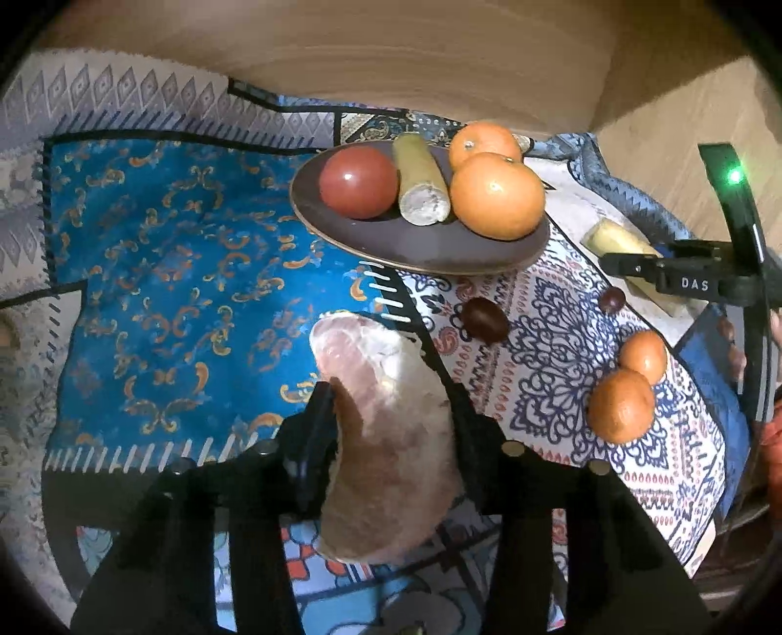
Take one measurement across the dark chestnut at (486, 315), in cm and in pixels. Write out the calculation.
Physical size ≈ 2.0 cm
Edge pixels: (476, 337), (494, 302)
Size in pixels = √((494 − 476)² + (337 − 302)²) = 39 px
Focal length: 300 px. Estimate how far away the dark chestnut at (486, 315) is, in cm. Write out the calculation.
Distance from the camera = focal length × physical size ÷ size in pixels = 300 × 2.0 ÷ 39 = 15.4 cm
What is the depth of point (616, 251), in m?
0.195
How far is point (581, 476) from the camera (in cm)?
6.2
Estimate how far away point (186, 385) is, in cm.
11.5
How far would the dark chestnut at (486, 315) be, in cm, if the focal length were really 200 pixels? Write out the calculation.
Distance from the camera = focal length × physical size ÷ size in pixels = 200 × 2.0 ÷ 39 = 10.3 cm
